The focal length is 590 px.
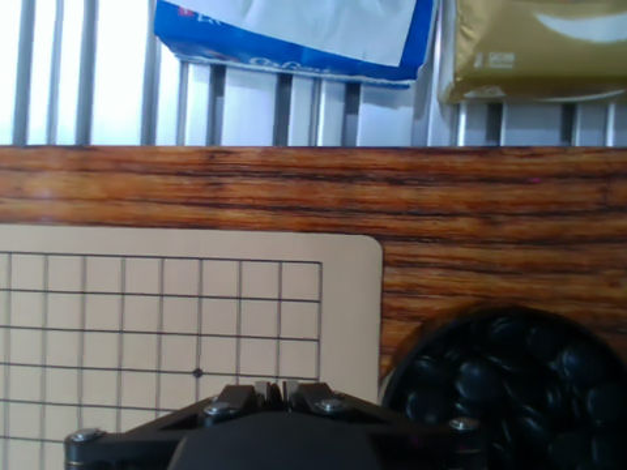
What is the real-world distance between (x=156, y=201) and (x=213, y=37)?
103 millimetres

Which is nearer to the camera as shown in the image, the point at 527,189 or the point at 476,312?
the point at 476,312

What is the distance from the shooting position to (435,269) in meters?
0.340

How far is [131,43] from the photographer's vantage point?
35.0 centimetres

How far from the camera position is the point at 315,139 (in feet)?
1.133

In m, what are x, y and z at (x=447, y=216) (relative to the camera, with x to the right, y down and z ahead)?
(0.076, -0.011, 0.339)

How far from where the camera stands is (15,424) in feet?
1.164

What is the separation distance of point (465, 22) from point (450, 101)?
1.86 inches

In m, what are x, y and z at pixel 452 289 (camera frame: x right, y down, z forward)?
(0.079, 0.031, 0.340)

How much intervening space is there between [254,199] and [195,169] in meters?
0.040

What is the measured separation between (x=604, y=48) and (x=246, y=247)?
0.208 meters

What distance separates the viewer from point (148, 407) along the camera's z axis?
35.0cm

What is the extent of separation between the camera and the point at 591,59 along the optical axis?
280 millimetres

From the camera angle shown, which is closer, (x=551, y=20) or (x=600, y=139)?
(x=551, y=20)

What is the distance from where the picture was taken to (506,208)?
13.29 inches

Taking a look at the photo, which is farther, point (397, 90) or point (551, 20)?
point (397, 90)

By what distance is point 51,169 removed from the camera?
13.83 inches

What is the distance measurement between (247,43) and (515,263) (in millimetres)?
189

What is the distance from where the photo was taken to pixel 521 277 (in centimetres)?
33.8

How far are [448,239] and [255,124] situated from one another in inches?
5.13

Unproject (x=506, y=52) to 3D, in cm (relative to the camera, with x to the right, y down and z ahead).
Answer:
(9.0, -8.5, 28.1)
